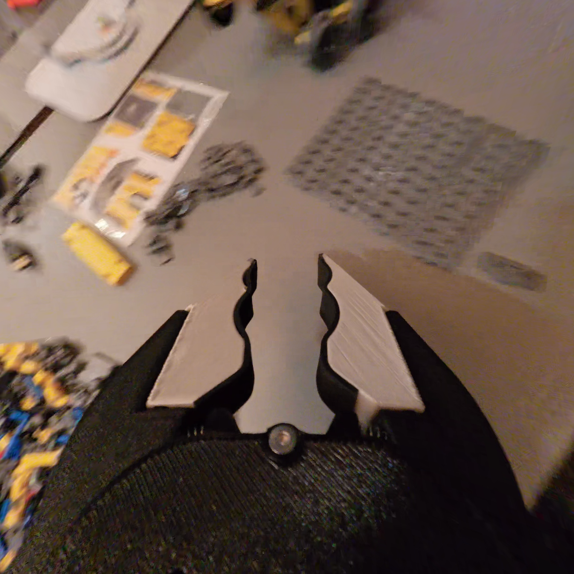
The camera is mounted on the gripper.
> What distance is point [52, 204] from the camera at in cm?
26.7
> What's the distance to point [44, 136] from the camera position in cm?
29.5
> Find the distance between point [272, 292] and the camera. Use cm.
19.8
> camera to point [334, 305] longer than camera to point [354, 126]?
Nope.
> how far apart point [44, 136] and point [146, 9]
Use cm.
20.7
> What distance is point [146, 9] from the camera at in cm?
30.7
